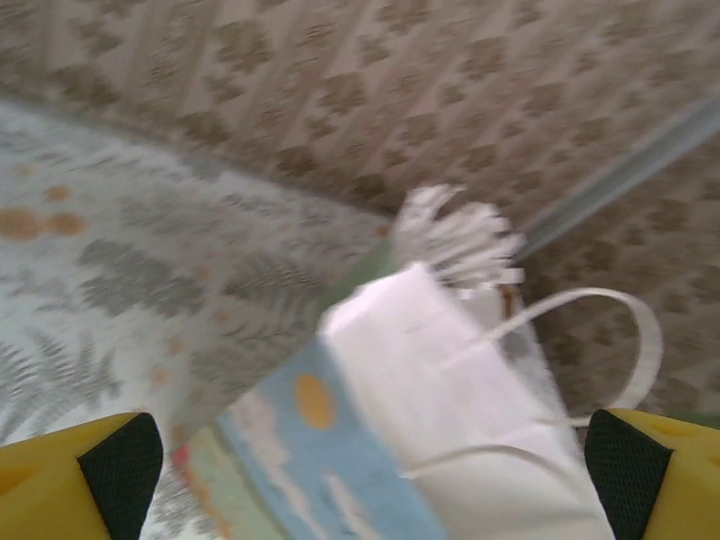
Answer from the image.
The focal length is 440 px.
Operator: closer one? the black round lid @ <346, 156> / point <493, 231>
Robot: I'd need a view that shows the black round lid, and this one doesn't.
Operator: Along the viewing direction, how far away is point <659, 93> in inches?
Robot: 27.6 inches.
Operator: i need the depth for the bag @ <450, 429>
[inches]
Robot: 13.4 inches.
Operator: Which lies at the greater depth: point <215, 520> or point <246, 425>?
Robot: Point <215, 520>.
